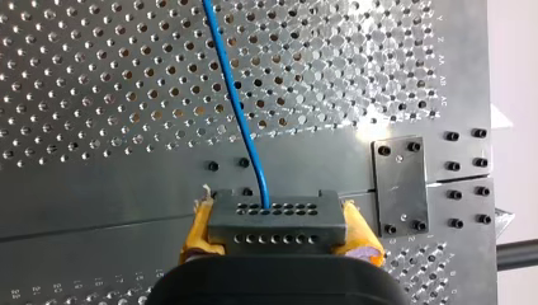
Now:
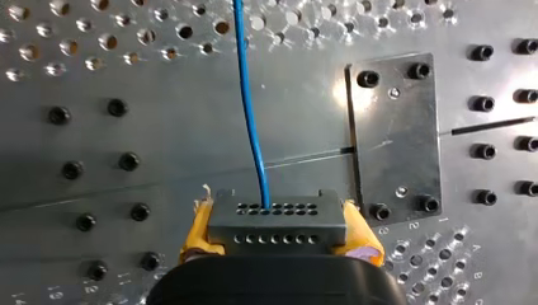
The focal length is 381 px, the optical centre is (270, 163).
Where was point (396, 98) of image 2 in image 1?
[401, 162]
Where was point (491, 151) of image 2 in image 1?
[459, 195]
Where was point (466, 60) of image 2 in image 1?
[443, 140]
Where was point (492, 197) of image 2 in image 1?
[461, 223]
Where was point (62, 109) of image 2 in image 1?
[214, 163]
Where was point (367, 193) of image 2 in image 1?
[383, 217]
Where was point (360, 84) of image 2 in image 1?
[380, 153]
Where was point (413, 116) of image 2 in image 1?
[410, 172]
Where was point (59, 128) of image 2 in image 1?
[210, 173]
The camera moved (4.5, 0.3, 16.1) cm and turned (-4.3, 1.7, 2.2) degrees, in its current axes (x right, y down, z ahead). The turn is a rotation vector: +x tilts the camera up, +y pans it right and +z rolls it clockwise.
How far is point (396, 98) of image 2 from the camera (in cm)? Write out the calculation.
In image 1: (401, 162)
Lens distortion: small
With the camera's turn undone = (401, 162) rotated by (4.3, -1.7, -2.2) degrees = (388, 129)
Shift in y = 129 - 98 = 31 px
Pixels from centre = 129 - 163 = -34 px
Depth = (focal length × move down - pixels from centre × move ahead) / shift = (381 × 0.3 - (-34) × 16.1) / 31 = (114.3 - (-547.4)) / 31 = 661.7 / 31 = 21.3 cm
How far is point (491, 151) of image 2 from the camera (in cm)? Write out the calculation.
In image 1: (459, 195)
Lens distortion: small
With the camera's turn undone = (459, 195) rotated by (4.3, -1.7, -2.2) degrees = (445, 159)
Shift in x = 445 - 491 = -46 px
Pixels from centre = 445 - 270 = 175 px
Depth = (focal length × move right - pixels from centre × move ahead) / shift = (381 × 4.5 - 175 × 16.1) / (-46) = (1714.5 - 2817.5) / (-46) = -1103 / (-46) = 24.0 cm
